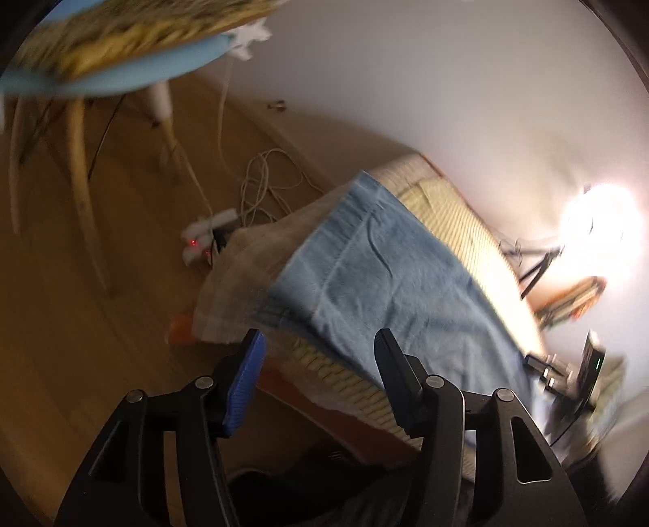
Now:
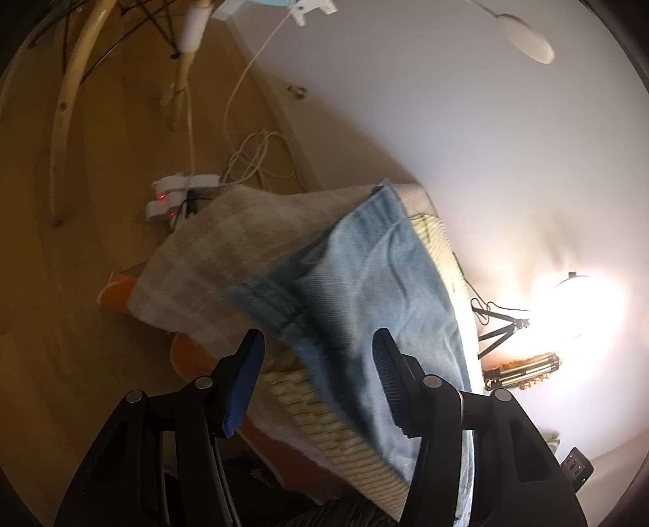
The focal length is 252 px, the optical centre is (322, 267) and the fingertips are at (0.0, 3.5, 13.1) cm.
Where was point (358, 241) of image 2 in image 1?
[332, 240]
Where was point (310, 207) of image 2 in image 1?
[297, 224]
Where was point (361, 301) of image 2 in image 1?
[335, 286]
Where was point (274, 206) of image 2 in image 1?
[269, 234]
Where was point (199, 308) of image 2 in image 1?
[242, 319]
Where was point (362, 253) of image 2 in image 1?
[337, 248]
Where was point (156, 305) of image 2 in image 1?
[212, 326]
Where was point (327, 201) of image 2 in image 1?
[312, 212]
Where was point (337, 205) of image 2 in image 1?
[320, 213]
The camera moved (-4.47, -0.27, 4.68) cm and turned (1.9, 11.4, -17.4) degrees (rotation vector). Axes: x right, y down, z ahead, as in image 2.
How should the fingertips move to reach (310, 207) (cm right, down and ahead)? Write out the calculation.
In image 1: (297, 224)
Lens distortion: small
Corrected for the turn = (297, 224) rotated by (-1.9, -11.4, 17.4) degrees = (259, 218)
Parallax in x = 259 − 310 = -51 px
Pixels from centre = 259 − 322 = -63 px
Depth = (focal length × move right − pixels from centre × move ahead) / parallax = (252 × (-4.47) − (-63) × 4.68) / (-51) = (-1126.44 − (-294.84)) / (-51) = -831.6 / (-51) = 16.3 cm
Right of the camera = (x − centre x) × depth / focal length = (310 − 322) × 16.3 / 252 = -0.8 cm
Down from the camera = (y − centre y) × depth / focal length = (207 − 267) × 16.3 / 252 = -3.9 cm
Offset = (right, down, depth) − fingertips = (-0.8, -3.9, 16.3) − (0.0, 3.5, 13.1) = (-0.8, -7.4, 3.2) cm
Is that point where the fingertips would close? no
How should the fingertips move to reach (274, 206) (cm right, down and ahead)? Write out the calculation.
In image 1: (269, 234)
Lens distortion: small
Corrected for the turn = (269, 234) rotated by (-1.9, -11.4, 17.4) degrees = (227, 218)
Parallax in x = 227 − 274 = -47 px
Pixels from centre = 227 − 322 = -95 px
Depth = (focal length × move right − pixels from centre × move ahead) / parallax = (252 × (-4.47) − (-95) × 4.68) / (-47) = (-1126.44 − (-444.6)) / (-47) = -681.84 / (-47) = 14.5 cm
Right of the camera ≈ -2.9 cm
Down from the camera ≈ -3.7 cm
Offset = (right, down, depth) − fingertips = (-2.9, -3.7, 14.5) − (0.0, 3.5, 13.1) = (-2.9, -7.2, 1.4) cm
Is that point where the fingertips would close? no
